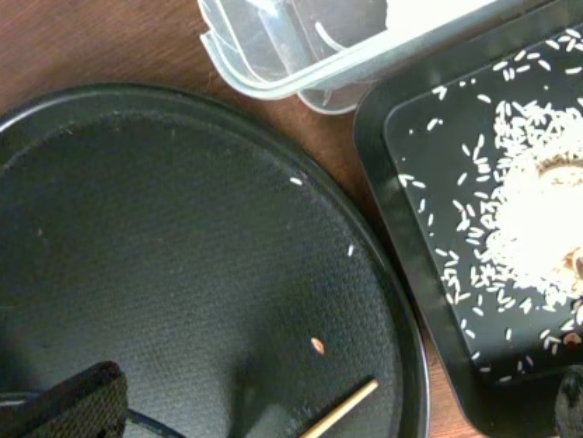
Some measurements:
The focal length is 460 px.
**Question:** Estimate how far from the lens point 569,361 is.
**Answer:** Looks like 0.230 m.

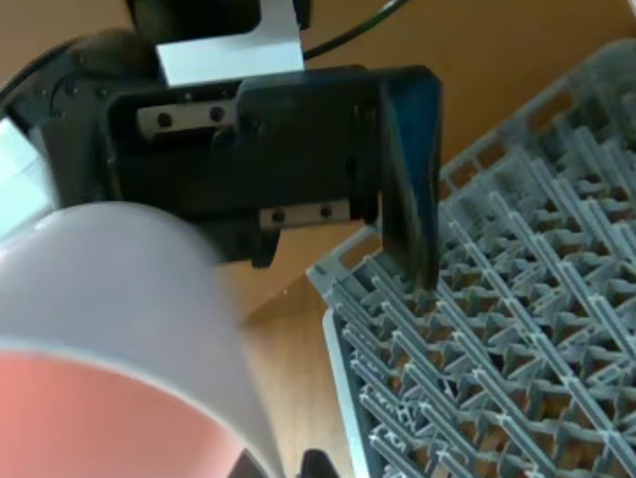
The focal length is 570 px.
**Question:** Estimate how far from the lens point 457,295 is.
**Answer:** Looks like 0.660 m.

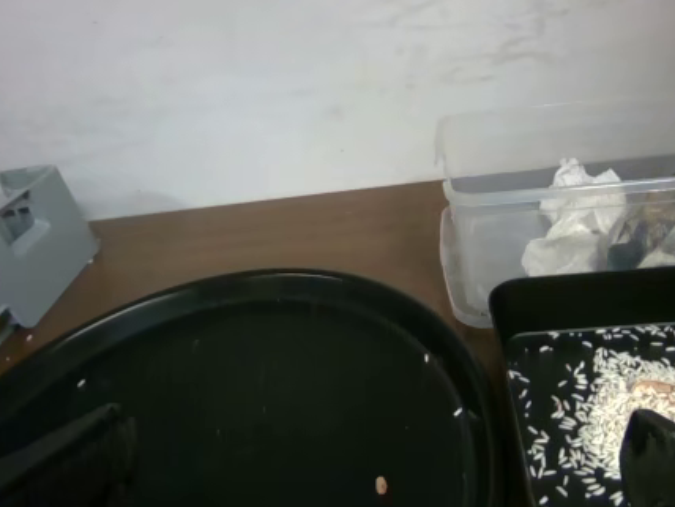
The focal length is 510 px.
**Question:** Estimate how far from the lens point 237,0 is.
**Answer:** Looks like 0.540 m.

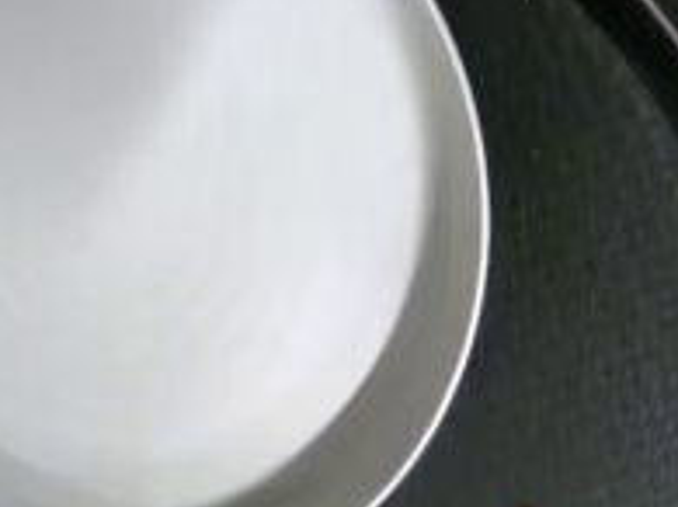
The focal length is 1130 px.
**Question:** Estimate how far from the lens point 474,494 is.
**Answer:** Looks like 0.256 m.

